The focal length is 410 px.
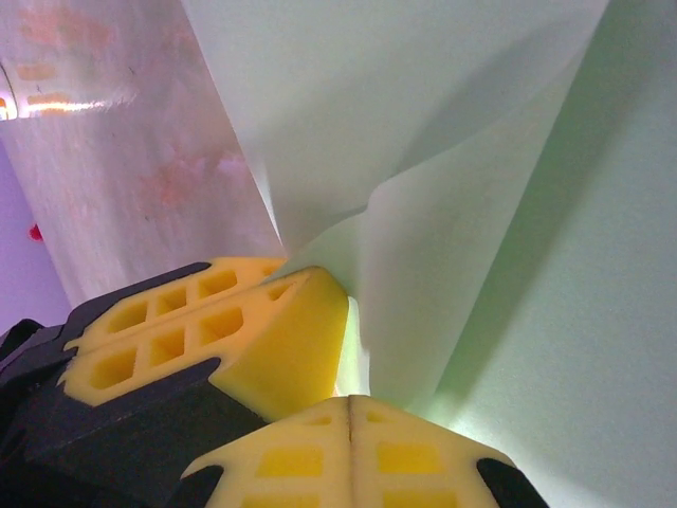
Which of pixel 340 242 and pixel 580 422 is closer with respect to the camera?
pixel 580 422

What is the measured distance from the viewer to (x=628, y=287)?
0.205 ft

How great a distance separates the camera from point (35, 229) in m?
0.592

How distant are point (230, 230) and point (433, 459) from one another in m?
0.108

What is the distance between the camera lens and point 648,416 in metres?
0.066

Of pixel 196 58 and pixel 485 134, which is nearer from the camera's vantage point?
pixel 485 134

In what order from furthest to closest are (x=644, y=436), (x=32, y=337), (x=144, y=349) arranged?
(x=32, y=337), (x=144, y=349), (x=644, y=436)

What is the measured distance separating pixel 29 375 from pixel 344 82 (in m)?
0.099

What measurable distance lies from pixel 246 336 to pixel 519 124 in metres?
0.065

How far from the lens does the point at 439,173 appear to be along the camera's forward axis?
82 millimetres

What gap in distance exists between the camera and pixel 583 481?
3.11 inches

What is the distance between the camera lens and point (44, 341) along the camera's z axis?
107mm

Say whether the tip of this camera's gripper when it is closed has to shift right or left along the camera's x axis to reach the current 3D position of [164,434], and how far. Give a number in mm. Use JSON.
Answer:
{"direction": "left", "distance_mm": 36}

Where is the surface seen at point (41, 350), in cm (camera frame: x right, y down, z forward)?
(-7.5, 2.4, 10.3)

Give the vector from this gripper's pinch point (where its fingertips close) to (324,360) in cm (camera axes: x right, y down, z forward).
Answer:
(-0.6, -1.1, 0.7)

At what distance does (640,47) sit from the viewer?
5.3 centimetres

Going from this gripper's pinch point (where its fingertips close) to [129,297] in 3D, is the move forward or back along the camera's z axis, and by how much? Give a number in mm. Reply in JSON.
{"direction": "forward", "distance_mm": 21}

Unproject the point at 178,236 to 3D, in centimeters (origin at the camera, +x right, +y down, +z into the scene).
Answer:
(-7.5, -0.8, 18.8)

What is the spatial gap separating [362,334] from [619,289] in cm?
6.4

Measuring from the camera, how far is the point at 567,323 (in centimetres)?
7.1

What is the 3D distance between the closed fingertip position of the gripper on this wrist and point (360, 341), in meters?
0.025

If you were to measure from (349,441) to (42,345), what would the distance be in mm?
87

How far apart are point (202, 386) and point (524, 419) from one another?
0.065 m

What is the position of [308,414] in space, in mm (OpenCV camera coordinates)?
(-7, 31, 81)

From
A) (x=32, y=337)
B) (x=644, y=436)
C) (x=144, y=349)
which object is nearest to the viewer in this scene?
(x=644, y=436)

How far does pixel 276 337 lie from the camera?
88 millimetres
